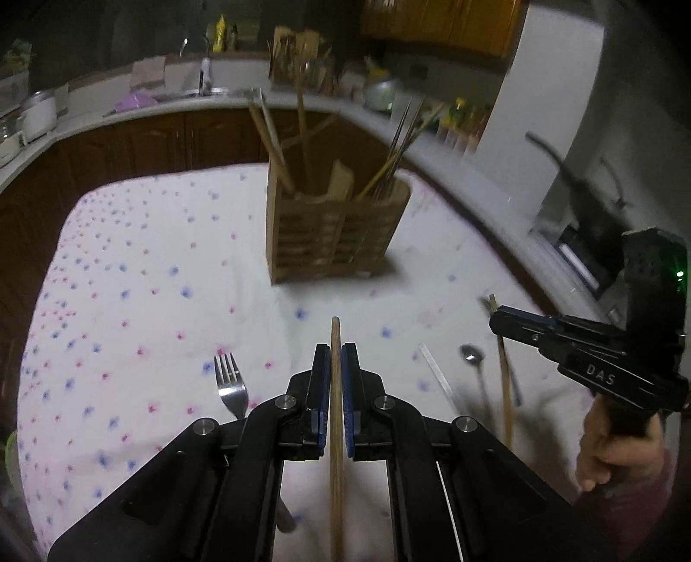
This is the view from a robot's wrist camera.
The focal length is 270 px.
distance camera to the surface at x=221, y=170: 46.4 cm.
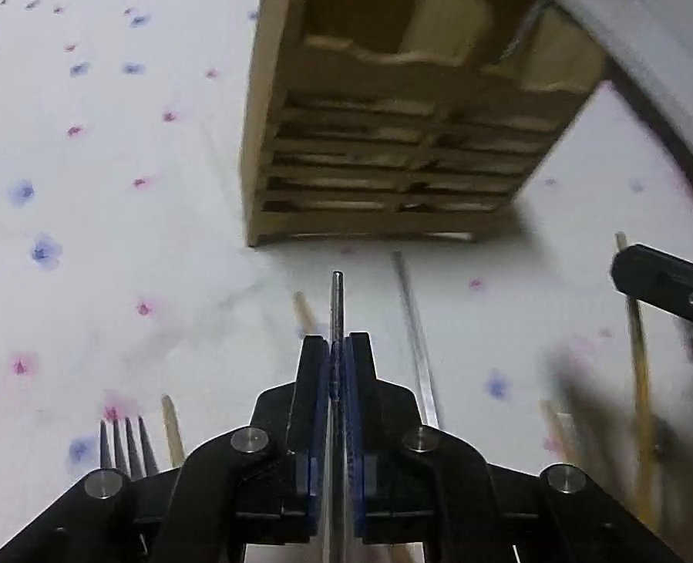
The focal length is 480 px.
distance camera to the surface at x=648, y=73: 44.8 cm.
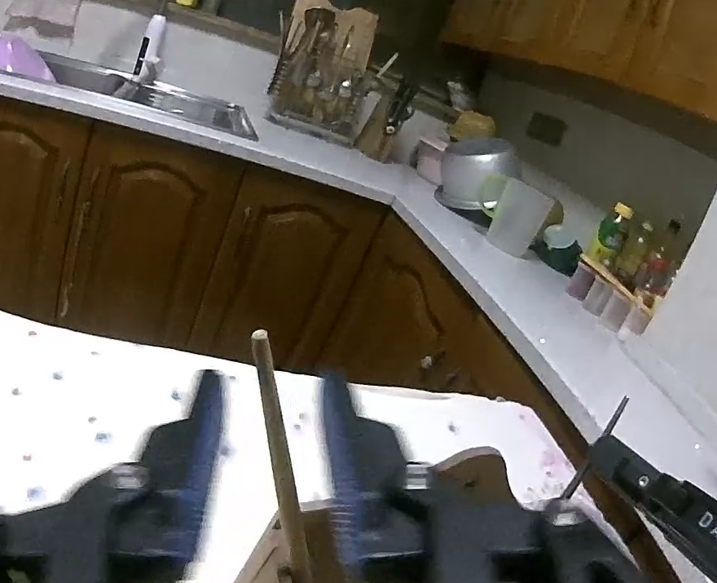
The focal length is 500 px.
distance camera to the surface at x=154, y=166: 99.8 cm.
